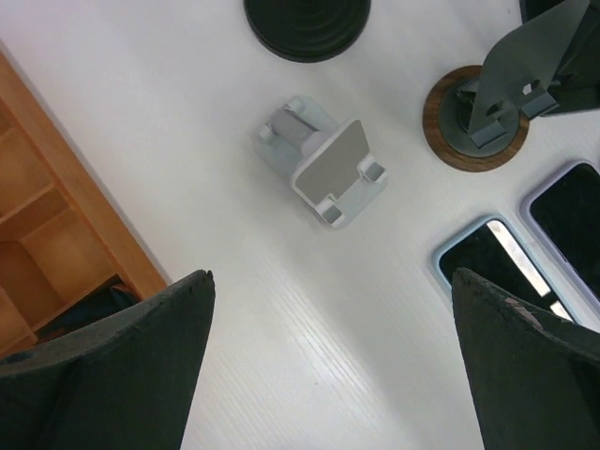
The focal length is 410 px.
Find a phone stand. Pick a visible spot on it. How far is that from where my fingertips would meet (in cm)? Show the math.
Where the fingertips would meet: pixel (332, 277), depth ~ 14.9 cm
Phone stand: pixel (332, 142), depth ~ 25.6 cm
Ahead = object depth - fingertip depth = 25.6 - 14.9 = 10.7 cm
Right of the fingertips ~ -0.1 cm
Down from the fingertips ~ -7.1 cm
Total distance = sqrt(ahead**2 + right**2 + down**2) = sqrt(10.7**2 + (-0.1)**2 + (-7.1)**2) = 12.8 cm
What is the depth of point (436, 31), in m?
0.358
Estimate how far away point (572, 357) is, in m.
0.073
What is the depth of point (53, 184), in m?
0.310
